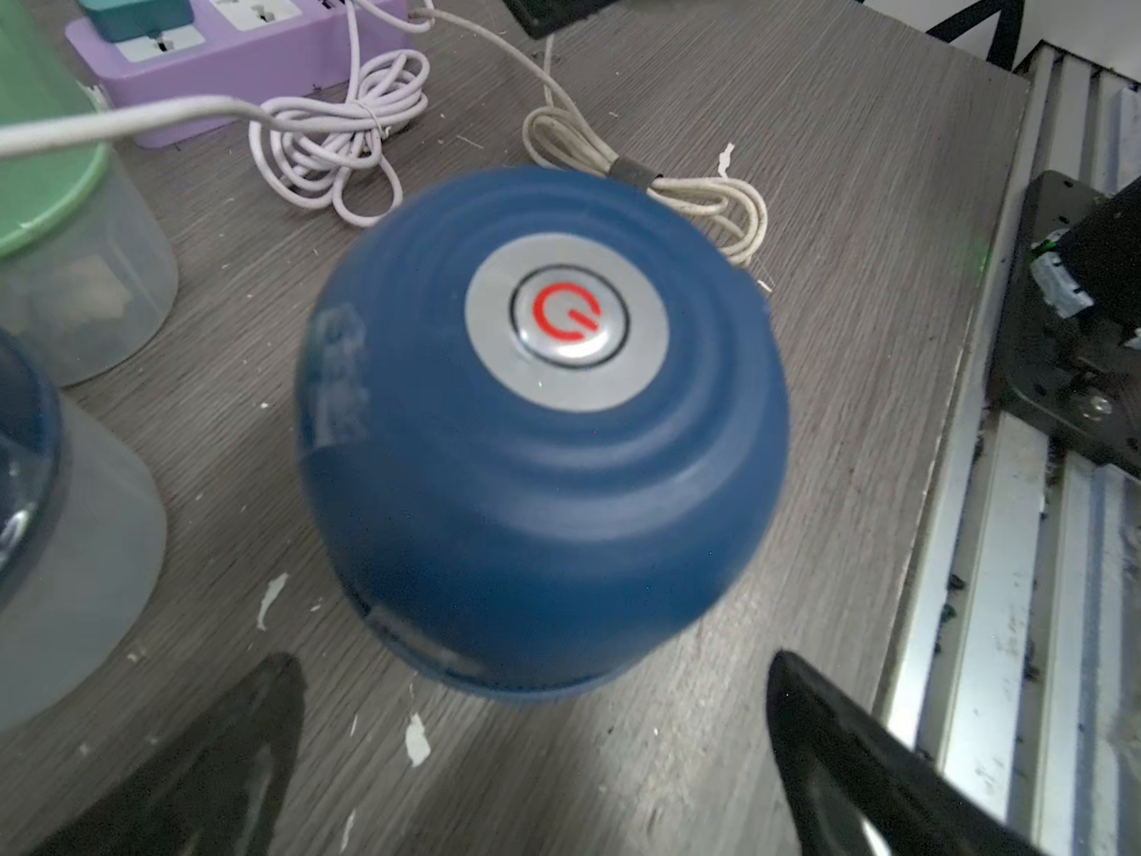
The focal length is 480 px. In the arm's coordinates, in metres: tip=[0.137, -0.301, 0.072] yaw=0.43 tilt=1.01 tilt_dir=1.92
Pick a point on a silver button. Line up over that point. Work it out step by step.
Silver button: at (569, 316)
Going straight down, the gripper lands at: (498, 694)
Error right in the image ≈ 0.000 m
Error up in the image ≈ 0.043 m
Image right, in the arm's axes = (cos(yaw), sin(yaw)) = (cos(0.43), sin(0.43)) = (0.909, 0.417)
Image up, in the arm's axes = (-sin(yaw), cos(yaw)) = (-0.417, 0.909)
Move = error right · image right + error up · image up = 0.000 · (0.909, 0.417) + 0.043 · (-0.417, 0.909) = (-0.018, 0.039) m
New position = tip + move = (0.137, -0.301) + (-0.018, 0.039) = (0.119, -0.262) m
Distance to move = √((-0.018)² + 0.039²) = 0.043 m
Lined up before moving (within 0.02 m)? 0.043 ≥ 0.02, so no
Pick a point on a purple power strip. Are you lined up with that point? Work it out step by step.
Purple power strip: at (255, 51)
Going straight down, the gripper lands at: (498, 694)
Error right in the image ≈ -0.128 m
Error up in the image ≈ 0.256 m
Image right, in the arm's axes = (cos(yaw), sin(yaw)) = (cos(0.43), sin(0.43)) = (0.909, 0.417)
Image up, in the arm's axes = (-sin(yaw), cos(yaw)) = (-0.417, 0.909)
Move = error right · image right + error up · image up = -0.128 · (0.909, 0.417) + 0.256 · (-0.417, 0.909) = (-0.223, 0.179) m
New position = tip + move = (0.137, -0.301) + (-0.223, 0.179) = (-0.086, -0.122) m
Distance to move = √((-0.223)² + 0.179²) = 0.286 m
Lined up (within 0.02 m)? 0.286 ≥ 0.02, so no
